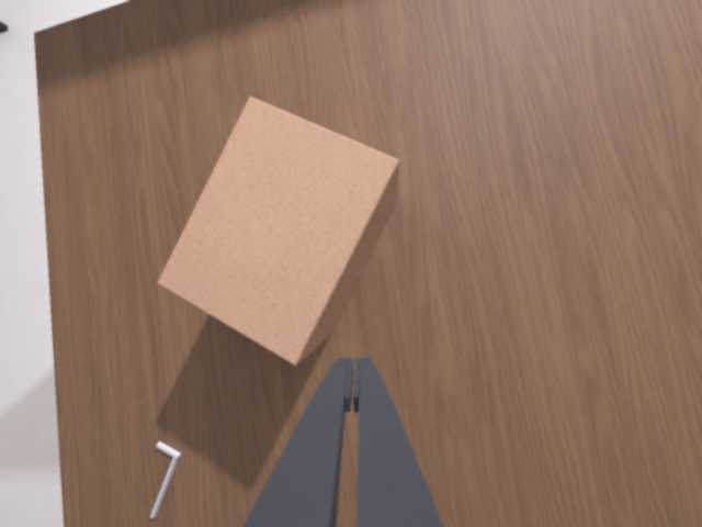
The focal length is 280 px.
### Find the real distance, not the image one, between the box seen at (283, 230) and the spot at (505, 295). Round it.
Around 18 centimetres.

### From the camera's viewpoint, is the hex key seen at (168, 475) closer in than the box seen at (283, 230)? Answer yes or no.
no

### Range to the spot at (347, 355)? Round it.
About 24 centimetres.

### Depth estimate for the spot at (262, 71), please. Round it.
Roughly 26 centimetres.

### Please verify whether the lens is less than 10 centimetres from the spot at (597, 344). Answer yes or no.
no

